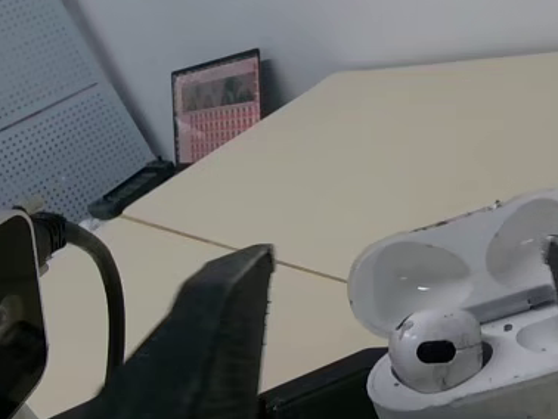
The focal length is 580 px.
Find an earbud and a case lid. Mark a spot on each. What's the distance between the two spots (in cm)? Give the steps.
Earbud: at (436, 348), depth ≈ 9.8 cm
Case lid: at (477, 260), depth ≈ 10.7 cm
Difference across the image ≈ 1.7 cm
Depth difference = 10.7 − 9.8 = 0.9 cm
Distance = √(difference across the image² + depth difference²) = √(1.7² + 0.9²) = 1.9 cm
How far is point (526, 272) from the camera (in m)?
0.11
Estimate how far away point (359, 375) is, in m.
0.12
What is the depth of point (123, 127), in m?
1.36
